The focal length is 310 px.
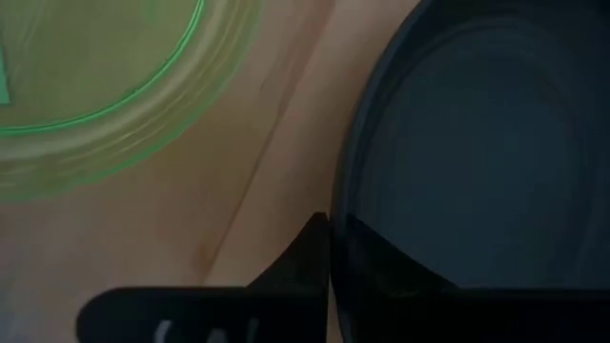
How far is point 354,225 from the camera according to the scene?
0.09 meters

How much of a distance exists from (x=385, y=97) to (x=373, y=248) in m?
0.07

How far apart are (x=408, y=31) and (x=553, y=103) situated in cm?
9.6

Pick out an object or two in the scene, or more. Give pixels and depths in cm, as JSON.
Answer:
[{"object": "dark plate", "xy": [477, 143], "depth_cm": 14.3}, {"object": "green plate", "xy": [86, 86], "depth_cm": 9.9}]

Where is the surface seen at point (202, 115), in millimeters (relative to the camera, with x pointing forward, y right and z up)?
(112, -38, 22)

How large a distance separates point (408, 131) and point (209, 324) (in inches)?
4.49

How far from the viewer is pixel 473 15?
13.1cm

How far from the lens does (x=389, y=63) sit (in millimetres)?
118

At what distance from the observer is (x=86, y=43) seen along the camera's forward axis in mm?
97

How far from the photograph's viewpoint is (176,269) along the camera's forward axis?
11.5 cm

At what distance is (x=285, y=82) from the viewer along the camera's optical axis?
12.2cm

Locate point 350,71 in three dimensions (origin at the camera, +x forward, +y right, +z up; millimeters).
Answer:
(131, 18, 44)

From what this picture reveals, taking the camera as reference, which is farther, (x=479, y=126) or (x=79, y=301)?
(x=479, y=126)

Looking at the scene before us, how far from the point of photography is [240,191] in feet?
0.40

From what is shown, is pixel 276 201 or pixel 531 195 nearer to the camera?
pixel 276 201

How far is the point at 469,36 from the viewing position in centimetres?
13.3

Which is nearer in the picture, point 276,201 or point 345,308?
point 345,308

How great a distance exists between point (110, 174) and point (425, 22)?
0.429 feet
